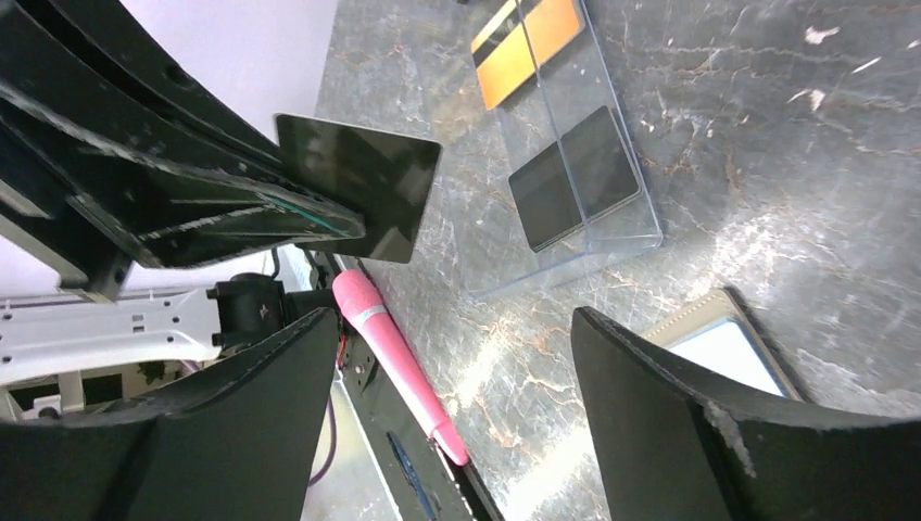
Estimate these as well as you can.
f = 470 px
Q1. Suppose the orange-gold credit card at <554, 21> and the glossy black card at <366, 167> were aligned directly in front of the lens, one behind the other. Which would be hidden, the glossy black card at <366, 167> or the orange-gold credit card at <554, 21>?
A1. the orange-gold credit card

Q2. If the picture were reflected across its vertical centre line, is the orange-gold credit card at <554, 21> then to the left or right of the glossy black card at <366, 167>?
A2. left

Q3. To carry something from the glossy black card at <366, 167> over to the orange-gold credit card at <554, 21>, which direction in the camera image does the arm travel, right or left?
A3. right

Q4. If the camera were focused on the glossy black card at <366, 167>, would switching to the orange-gold credit card at <554, 21> mean focusing nearer?
A4. no

